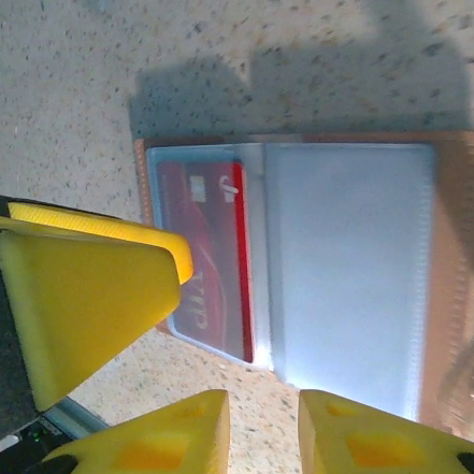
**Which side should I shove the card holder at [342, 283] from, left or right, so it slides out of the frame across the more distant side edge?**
Right

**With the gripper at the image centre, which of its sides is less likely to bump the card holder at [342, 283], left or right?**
Left

